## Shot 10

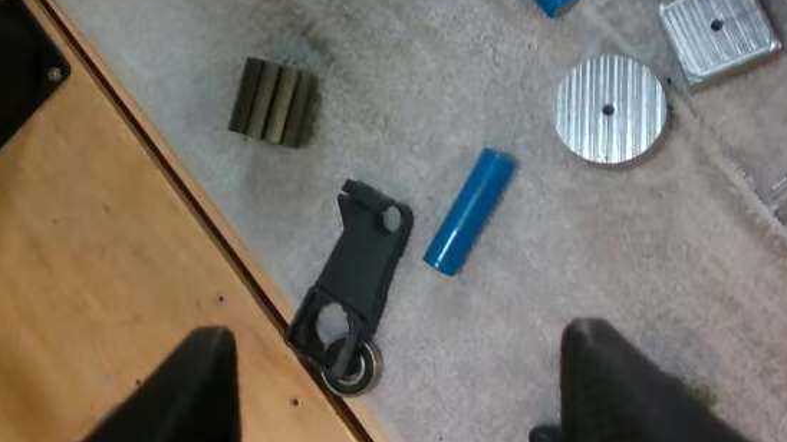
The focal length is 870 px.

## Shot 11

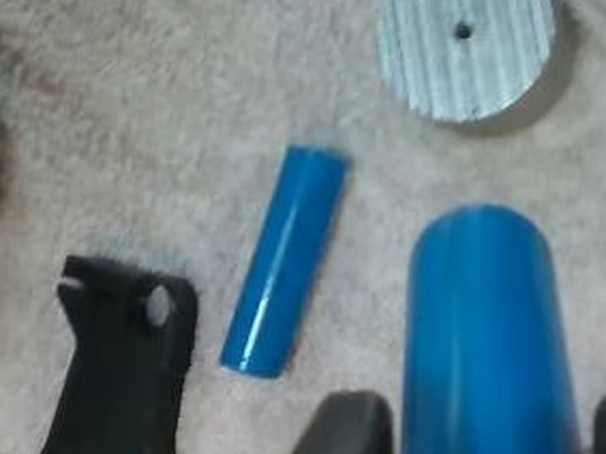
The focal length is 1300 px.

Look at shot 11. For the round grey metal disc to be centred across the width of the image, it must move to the left.
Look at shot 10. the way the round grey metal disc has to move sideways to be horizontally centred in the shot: left.
